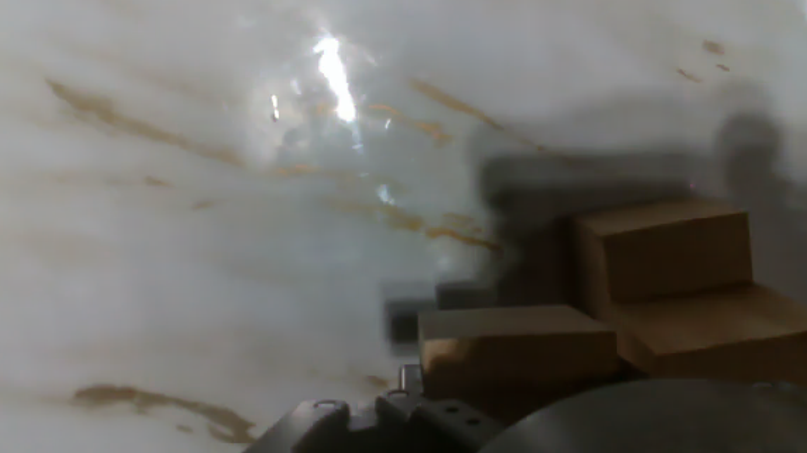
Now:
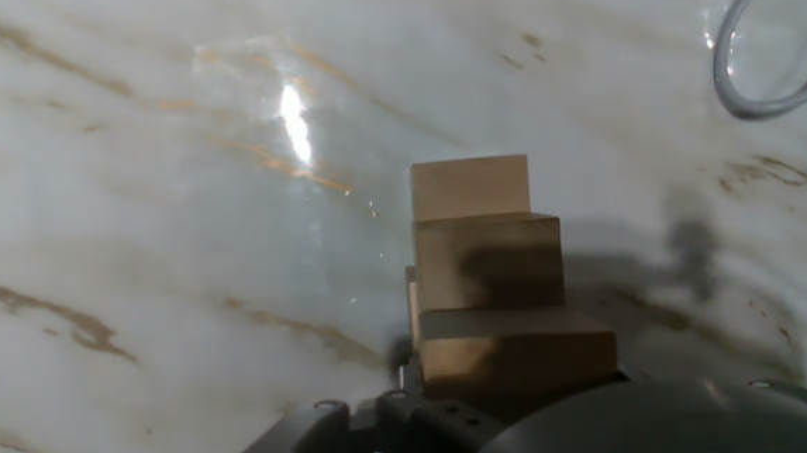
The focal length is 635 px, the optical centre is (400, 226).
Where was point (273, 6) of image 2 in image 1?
[391, 38]
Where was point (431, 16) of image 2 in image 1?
[583, 27]
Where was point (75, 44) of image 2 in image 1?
[167, 109]
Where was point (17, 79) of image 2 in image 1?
[107, 157]
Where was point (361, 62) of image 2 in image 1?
[500, 94]
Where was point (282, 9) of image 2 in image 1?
[401, 40]
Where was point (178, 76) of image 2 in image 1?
[288, 135]
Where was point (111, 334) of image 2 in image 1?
[250, 426]
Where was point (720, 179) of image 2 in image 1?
out of view
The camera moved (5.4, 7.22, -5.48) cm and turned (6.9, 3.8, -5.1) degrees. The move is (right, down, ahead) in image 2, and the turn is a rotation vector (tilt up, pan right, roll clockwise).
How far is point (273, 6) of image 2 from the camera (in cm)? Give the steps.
Same point in image 1: (391, 38)
Lens distortion: small
Corrected for the turn = (391, 38) rotated by (-6.9, -3.8, 5.1) degrees = (363, 116)
Parallax in y = 116 - 6 = 110 px
Pixels from centre = 116 - 226 = -110 px
Depth = (focal length × move down - pixels from centre × move ahead) / parallax = (635 × 7.22 - (-110) × (-5.48)) / 110 = (4584.7 - 602.8) / 110 = 3981.9 / 110 = 36.2 cm
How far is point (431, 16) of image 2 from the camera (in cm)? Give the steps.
Same point in image 1: (583, 27)
Lens distortion: small
Corrected for the turn = (583, 27) rotated by (-6.9, -3.8, 5.1) degrees = (547, 125)
Parallax in x = 547 - 431 = 116 px
Pixels from centre = 547 - 400 = 147 px
Depth = (focal length × move right - pixels from centre × move ahead) / parallax = (635 × 5.4 - 147 × (-5.48)) / 116 = (3429 - (-805.56)) / 116 = 4234.56 / 116 = 36.5 cm
